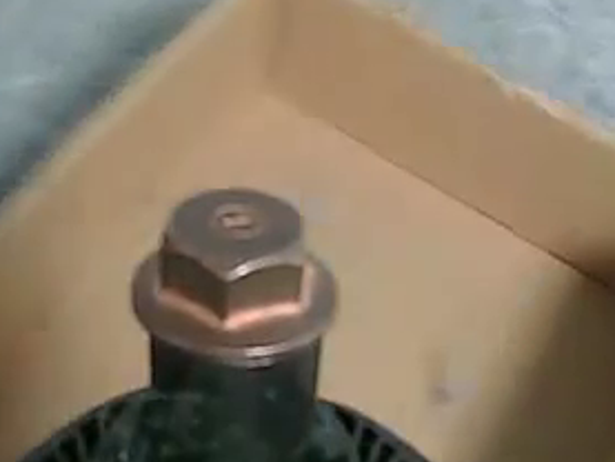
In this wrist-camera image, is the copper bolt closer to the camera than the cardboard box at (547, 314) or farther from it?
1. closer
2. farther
1.

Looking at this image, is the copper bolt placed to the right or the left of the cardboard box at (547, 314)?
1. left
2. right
1.

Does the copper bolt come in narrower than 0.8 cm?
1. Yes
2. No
2.

